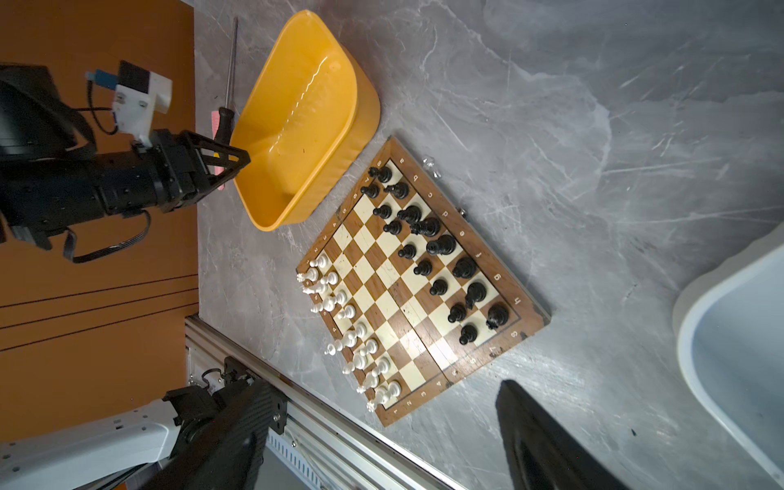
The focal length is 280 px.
Holding the yellow tray located at (308,118) in place, does the gripper have to shift left to align with it horizontally? Answer yes or no.
Yes.

Please determine whether the board located at (404,315) is within 9 centimeters of the gripper's fingertips in straight-line distance. Answer yes or no.
No.

Would a 60 centimeters advance of the gripper leave its fingertips short of the spot where they're even with the yellow tray located at (308,118)? Answer yes or no.
No.

